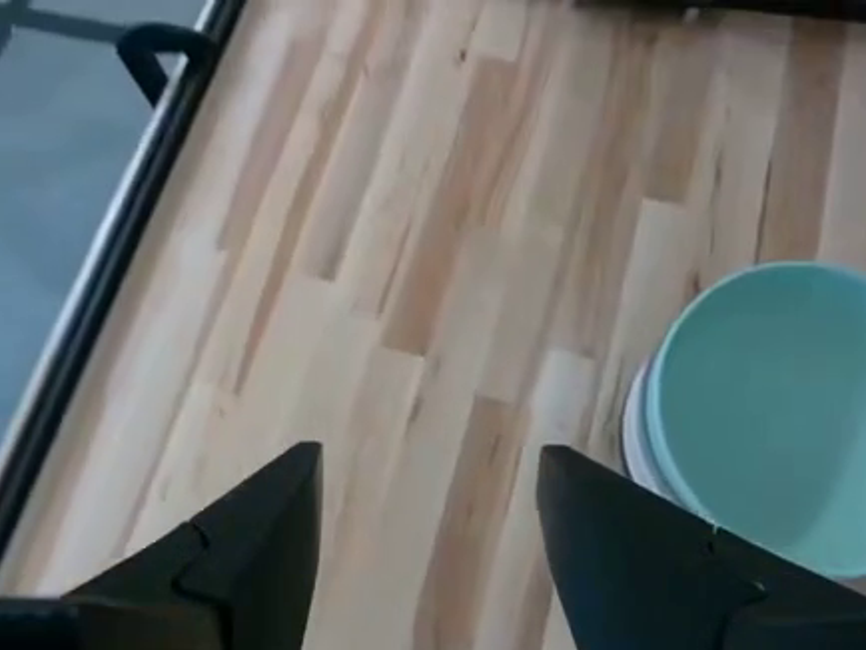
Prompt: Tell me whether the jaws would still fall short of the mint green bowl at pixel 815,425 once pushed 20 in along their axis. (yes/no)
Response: no

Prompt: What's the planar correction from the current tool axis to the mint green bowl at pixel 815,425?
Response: right: 229 mm, then down: 98 mm

